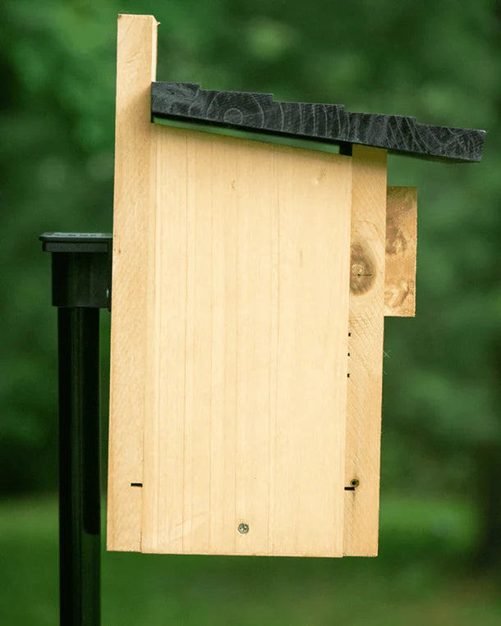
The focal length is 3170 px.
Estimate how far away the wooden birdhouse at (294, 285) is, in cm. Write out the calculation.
Edge pixels: (152, 16), (152, 554)
Actual size ~ 32.6 cm
Apparent size = 554 - 16 = 538 px
Distance from the camera = focal length * actual size / apparent size = 3170 * 32.6 / 538 = 192.1 cm
